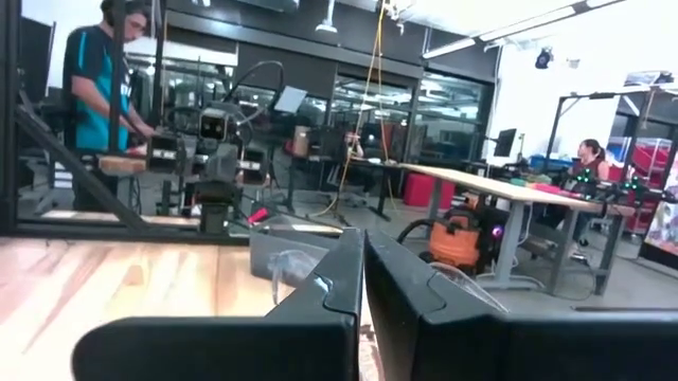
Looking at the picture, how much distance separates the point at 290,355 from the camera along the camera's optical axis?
0.036m

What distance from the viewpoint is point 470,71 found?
5.315 m

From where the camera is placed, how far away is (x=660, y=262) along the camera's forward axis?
13.625 feet

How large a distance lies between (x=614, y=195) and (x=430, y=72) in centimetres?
302.3

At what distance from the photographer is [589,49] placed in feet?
15.757

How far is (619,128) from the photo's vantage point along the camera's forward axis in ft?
14.409

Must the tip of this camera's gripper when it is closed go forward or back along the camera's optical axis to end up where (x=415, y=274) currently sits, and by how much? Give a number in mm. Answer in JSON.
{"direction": "back", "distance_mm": 35}

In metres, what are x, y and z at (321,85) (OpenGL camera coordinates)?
(-0.217, 1.384, -4.626)

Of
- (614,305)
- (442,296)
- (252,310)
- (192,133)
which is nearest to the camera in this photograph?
(442,296)

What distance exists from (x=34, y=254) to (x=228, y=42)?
405.2cm

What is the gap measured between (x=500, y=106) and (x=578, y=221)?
8.716ft

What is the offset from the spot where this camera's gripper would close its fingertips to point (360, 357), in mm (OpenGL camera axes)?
(14, -161, -257)

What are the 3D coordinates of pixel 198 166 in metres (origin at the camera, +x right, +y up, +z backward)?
(-0.230, 0.036, -0.570)

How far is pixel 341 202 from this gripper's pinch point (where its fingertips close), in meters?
4.886

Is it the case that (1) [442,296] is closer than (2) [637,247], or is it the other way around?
(1) [442,296]

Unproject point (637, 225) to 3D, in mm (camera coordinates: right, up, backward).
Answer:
(4035, -504, -4604)

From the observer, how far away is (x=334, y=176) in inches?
186.50

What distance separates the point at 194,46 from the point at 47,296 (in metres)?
4.134

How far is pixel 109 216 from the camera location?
2.562 ft

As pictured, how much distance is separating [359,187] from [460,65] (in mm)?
2461

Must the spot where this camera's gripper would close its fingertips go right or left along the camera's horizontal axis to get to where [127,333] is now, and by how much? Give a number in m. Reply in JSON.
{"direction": "left", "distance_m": 0.032}

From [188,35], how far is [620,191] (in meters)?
4.707

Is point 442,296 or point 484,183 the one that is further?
point 484,183

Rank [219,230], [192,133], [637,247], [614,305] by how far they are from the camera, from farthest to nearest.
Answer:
[637,247] → [614,305] → [219,230] → [192,133]

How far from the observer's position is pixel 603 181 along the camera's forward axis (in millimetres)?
3138

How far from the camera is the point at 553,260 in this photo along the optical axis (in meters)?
3.074

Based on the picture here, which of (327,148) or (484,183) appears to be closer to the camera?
(484,183)
